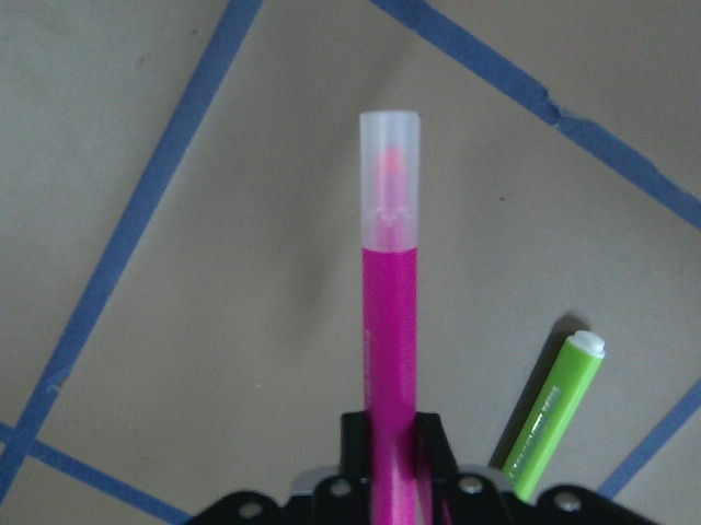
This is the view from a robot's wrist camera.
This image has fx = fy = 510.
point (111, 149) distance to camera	19.2 cm
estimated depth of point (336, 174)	19.3 cm
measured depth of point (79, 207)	19.8 cm
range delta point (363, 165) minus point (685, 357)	-8.0 cm
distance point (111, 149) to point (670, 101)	20.7 cm
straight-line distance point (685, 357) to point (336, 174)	16.5 cm
